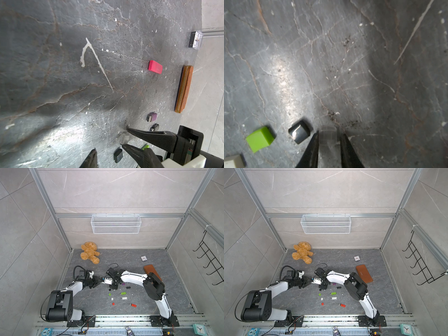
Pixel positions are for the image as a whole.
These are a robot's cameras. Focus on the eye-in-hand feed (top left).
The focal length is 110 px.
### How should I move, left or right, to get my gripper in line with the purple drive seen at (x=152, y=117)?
Right.

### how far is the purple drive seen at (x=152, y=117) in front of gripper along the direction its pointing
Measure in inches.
6.0 inches.

